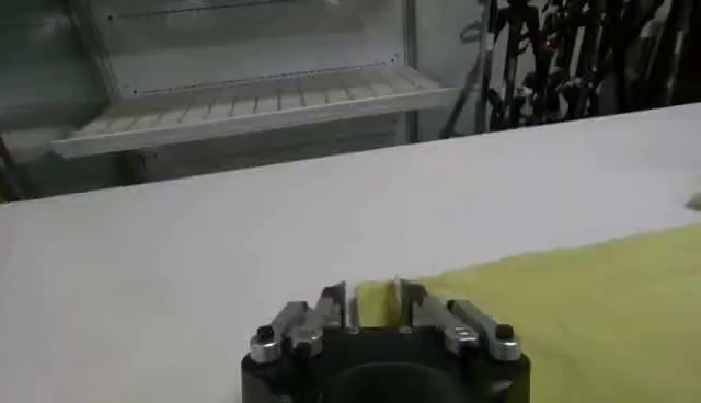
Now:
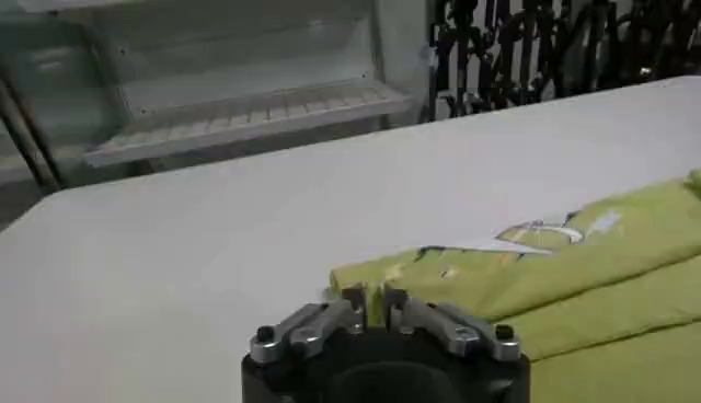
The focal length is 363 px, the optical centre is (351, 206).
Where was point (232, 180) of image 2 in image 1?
[224, 210]
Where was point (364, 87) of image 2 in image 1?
[394, 73]
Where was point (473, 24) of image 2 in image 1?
[531, 3]
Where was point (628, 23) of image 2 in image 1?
out of view
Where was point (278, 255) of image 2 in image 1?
out of view
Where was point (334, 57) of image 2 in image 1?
[359, 36]
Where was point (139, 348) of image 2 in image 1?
out of view
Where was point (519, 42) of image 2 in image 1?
[583, 28]
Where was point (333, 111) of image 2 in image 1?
[359, 102]
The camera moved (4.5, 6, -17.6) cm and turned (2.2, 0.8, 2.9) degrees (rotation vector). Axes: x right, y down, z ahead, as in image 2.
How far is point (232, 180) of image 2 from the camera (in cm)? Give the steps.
In image 1: (224, 210)
Lens distortion: small
Corrected for the turn = (224, 210) rotated by (-2.2, -0.8, -2.9) degrees = (219, 231)
Parallax in y = 231 - 180 = 51 px
Pixels from centre = 231 - 206 = 25 px
Depth = (focal length · move down - pixels from centre · move ahead) / parallax = (363 · 6 - 25 · (-17.6)) / 51 = (2178 - (-440)) / 51 = 2618 / 51 = 51.3 cm
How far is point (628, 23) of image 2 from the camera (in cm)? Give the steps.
In image 1: out of view, so can't triangulate
Estimated depth ≈ 128.4 cm
